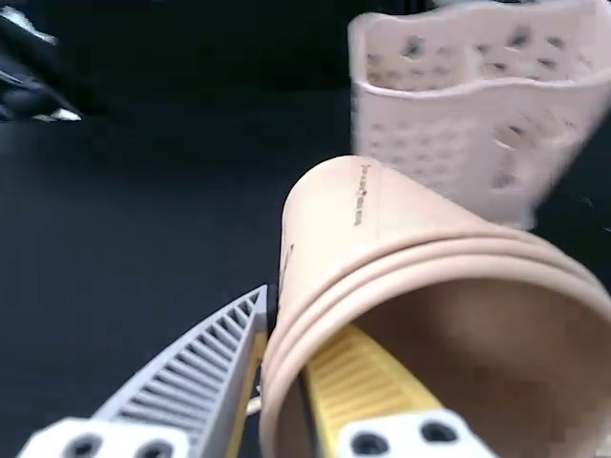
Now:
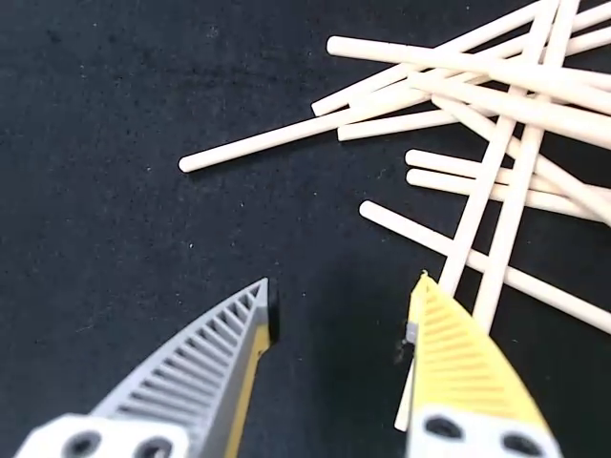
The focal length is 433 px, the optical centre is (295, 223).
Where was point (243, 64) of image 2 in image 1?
hidden
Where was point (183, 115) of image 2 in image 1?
hidden
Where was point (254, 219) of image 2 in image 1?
out of view
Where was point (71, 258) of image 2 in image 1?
out of view
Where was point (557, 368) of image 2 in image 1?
out of view
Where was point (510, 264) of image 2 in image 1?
out of view
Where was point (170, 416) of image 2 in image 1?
on the gripper
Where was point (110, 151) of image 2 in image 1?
hidden
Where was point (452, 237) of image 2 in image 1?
out of view
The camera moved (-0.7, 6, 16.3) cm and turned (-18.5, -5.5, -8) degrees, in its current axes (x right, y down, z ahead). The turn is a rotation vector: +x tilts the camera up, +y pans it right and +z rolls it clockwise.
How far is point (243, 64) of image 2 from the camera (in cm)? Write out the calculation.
In image 1: hidden, so can't triangulate
Depth ≈ 18.1 cm
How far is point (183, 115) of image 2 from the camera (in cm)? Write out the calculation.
In image 1: hidden, so can't triangulate
Depth ≈ 17.9 cm
